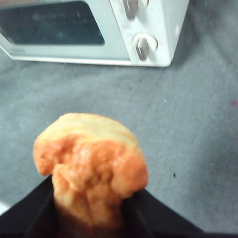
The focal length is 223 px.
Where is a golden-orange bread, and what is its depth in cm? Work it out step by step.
Pixel: (89, 164)
Edges: (53, 188), (144, 159)
Size in the image = √((144 − 53)² + (188 − 159)²) = 96 px
True size ≈ 3.7 cm
Distance = focal length × true size ÷ size in the image = 223 × 3.7 ÷ 96 = 8.6 cm
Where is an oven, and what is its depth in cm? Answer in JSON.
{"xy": [74, 49], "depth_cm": 41.5}
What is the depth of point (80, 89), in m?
0.437
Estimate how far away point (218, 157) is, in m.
0.292
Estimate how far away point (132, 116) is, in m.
0.368
